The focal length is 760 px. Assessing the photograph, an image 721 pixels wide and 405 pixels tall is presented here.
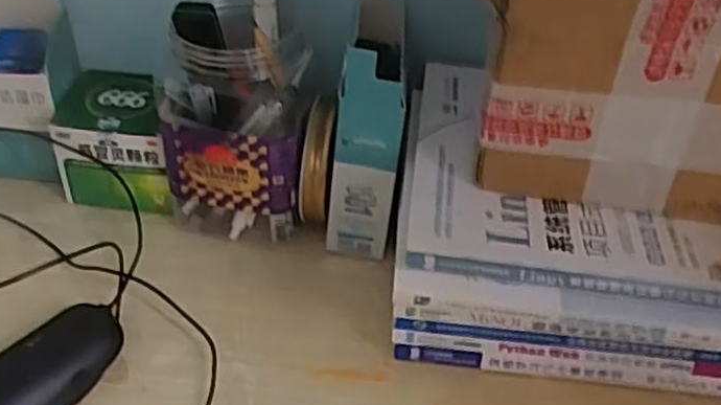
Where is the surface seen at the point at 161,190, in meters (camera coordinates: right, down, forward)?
(-0.143, -0.008, 0.533)

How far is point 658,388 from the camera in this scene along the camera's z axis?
0.459 metres

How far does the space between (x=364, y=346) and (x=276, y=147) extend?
0.136 metres

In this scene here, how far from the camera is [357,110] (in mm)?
447

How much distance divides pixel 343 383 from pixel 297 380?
0.090ft

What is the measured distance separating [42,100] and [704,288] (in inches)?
17.06

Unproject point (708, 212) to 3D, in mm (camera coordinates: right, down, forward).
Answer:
(184, 5, 421)

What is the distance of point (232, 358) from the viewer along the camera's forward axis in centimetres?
45.7

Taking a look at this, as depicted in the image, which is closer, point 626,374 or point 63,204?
point 626,374

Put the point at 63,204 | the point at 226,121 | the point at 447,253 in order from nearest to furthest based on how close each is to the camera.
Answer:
the point at 447,253
the point at 226,121
the point at 63,204

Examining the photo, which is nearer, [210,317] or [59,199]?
[210,317]

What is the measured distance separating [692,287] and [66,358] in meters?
0.336

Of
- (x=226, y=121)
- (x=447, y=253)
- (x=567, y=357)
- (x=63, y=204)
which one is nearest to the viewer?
(x=447, y=253)

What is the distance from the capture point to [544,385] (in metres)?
0.464

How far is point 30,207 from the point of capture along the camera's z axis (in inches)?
21.47

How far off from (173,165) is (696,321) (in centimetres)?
32.2

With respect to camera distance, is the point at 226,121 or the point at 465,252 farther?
the point at 226,121

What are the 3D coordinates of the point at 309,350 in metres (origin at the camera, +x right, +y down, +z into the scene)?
(-0.032, 0.091, 0.471)

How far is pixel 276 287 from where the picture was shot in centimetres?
50.5

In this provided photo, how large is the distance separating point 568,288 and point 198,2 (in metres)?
0.274

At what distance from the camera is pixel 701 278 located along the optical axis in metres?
0.392

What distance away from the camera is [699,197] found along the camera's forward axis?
41.6cm

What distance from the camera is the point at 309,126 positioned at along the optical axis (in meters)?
0.495
